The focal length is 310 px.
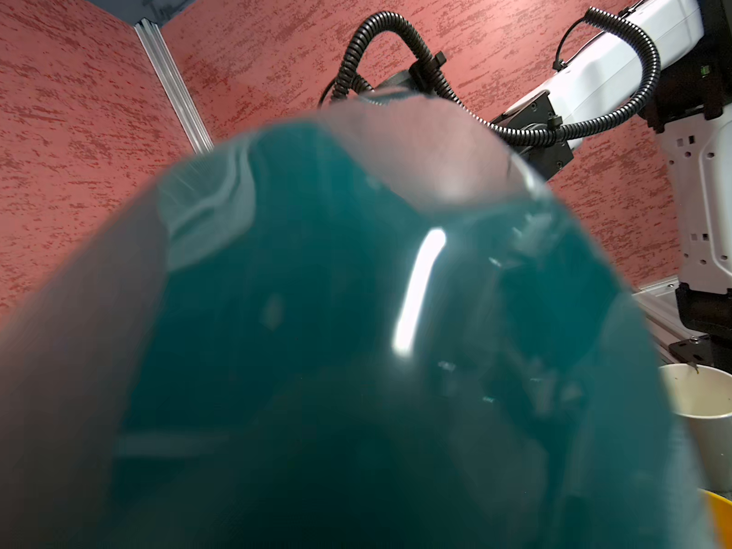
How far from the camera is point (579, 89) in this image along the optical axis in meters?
0.249

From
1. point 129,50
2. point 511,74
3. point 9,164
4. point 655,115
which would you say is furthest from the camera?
point 129,50

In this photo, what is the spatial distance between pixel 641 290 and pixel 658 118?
1.532ft

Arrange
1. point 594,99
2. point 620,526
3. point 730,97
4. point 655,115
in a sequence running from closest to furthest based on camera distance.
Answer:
point 620,526
point 594,99
point 730,97
point 655,115

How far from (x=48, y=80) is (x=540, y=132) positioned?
68.7cm

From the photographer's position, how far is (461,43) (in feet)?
2.008

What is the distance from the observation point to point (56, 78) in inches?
19.23

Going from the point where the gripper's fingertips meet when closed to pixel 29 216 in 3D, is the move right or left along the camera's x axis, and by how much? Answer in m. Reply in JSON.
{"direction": "left", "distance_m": 0.432}

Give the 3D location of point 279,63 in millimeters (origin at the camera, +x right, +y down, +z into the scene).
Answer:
(-192, -441, 690)

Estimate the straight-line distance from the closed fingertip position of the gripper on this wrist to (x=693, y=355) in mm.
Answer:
618

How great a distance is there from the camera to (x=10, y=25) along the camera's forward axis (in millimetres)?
450

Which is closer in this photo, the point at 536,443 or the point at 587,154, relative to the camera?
the point at 536,443

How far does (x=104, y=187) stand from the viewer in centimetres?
50.6

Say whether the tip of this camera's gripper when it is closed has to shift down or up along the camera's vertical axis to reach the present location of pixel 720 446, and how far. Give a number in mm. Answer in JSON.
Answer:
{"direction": "down", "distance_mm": 108}

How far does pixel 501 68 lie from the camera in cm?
61.1

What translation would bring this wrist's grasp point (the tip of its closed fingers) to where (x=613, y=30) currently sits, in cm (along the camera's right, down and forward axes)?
(20.3, -23.9, 15.3)

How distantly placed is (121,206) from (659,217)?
40.53 inches

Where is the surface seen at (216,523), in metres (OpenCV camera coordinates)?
(-0.029, 0.045, 0.060)

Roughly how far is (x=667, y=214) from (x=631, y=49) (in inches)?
21.61

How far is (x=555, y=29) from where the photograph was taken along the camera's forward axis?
0.577 m

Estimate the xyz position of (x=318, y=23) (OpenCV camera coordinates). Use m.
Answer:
(-0.101, -0.500, 0.653)

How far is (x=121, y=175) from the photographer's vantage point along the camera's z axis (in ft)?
1.775

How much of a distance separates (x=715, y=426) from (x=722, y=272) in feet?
0.513

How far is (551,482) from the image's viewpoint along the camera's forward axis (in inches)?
3.08

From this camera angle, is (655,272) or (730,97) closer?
(730,97)

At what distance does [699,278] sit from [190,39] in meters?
1.014

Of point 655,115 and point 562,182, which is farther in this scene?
point 562,182
